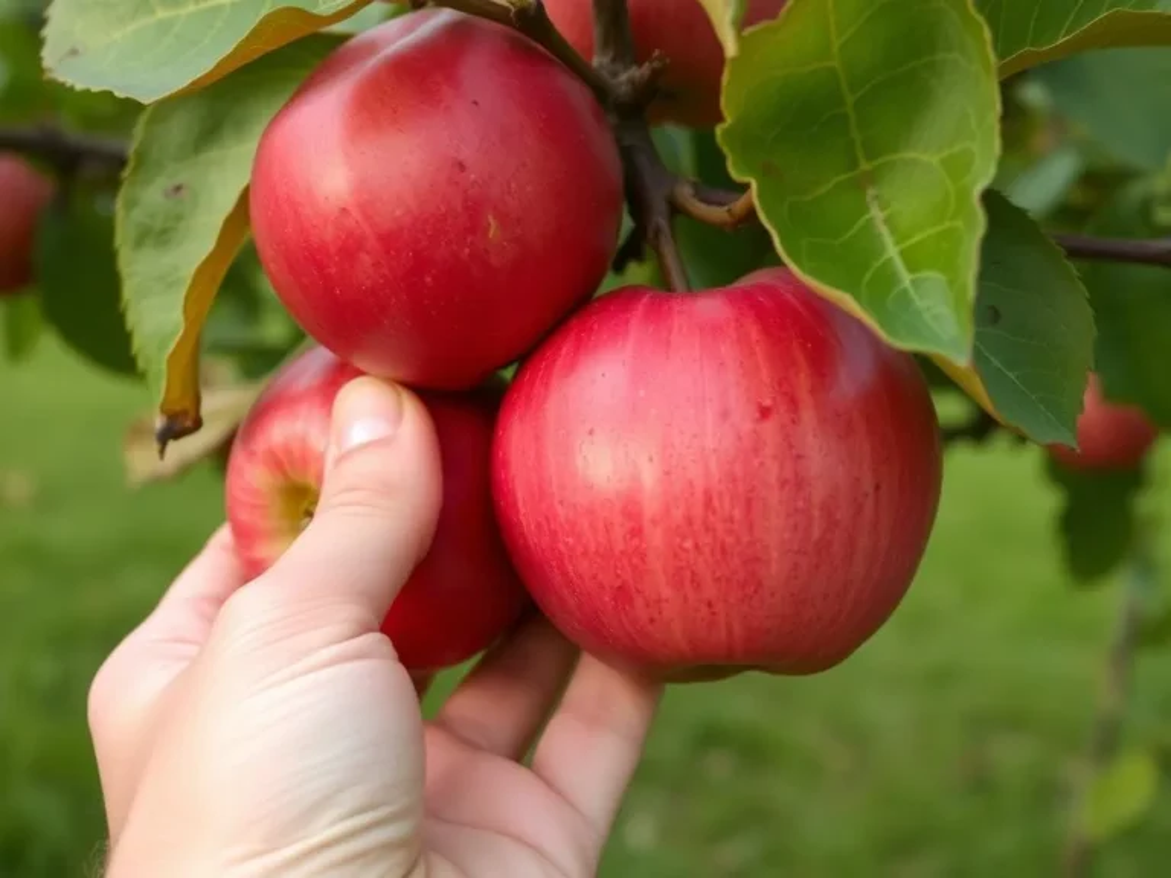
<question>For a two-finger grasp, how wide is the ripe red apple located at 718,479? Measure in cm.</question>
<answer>My estimate is 7.8 centimeters.</answer>
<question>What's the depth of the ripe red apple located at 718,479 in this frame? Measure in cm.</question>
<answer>33.6 centimeters or so.</answer>
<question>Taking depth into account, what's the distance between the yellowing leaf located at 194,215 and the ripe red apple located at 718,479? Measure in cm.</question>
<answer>About 12.3 centimeters apart.</answer>
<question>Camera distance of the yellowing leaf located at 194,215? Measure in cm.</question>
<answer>Depth: 38.7 centimeters.</answer>
